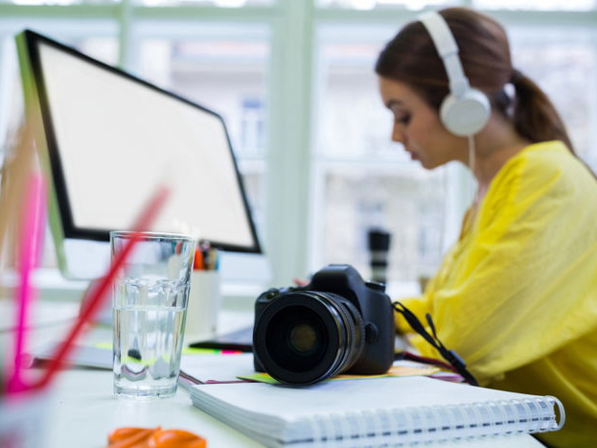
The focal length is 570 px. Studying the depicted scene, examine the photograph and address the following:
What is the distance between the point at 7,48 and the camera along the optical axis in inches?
82.7

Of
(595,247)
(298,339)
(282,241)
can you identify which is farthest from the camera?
(282,241)

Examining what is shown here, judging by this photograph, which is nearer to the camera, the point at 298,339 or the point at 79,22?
the point at 298,339

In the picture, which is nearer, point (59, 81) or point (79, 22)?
point (59, 81)

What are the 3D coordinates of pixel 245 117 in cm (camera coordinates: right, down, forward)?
(-19, -38, 205)

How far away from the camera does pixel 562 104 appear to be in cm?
206

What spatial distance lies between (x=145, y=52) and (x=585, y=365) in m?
1.78

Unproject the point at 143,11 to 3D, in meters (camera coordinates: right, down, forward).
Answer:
(-0.54, -0.73, 1.97)

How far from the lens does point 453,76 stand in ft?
3.43

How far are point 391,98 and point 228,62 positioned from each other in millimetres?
1058

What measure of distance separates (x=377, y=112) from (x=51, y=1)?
1234 millimetres

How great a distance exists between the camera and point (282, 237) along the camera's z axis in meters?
1.90

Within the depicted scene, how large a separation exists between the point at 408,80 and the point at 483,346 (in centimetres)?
56

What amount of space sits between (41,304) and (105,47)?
3.35ft

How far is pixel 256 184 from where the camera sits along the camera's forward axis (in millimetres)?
2003

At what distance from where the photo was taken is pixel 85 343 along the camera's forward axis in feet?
2.36

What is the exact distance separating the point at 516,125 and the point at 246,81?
1.15 m

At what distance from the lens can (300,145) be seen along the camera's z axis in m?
1.91

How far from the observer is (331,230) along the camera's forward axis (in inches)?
80.2

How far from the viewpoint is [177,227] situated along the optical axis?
3.36ft

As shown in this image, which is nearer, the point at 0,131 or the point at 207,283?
the point at 207,283

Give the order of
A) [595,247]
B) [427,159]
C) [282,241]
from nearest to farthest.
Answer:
[595,247] → [427,159] → [282,241]

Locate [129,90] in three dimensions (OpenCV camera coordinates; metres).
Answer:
(-0.31, -0.24, 1.04)
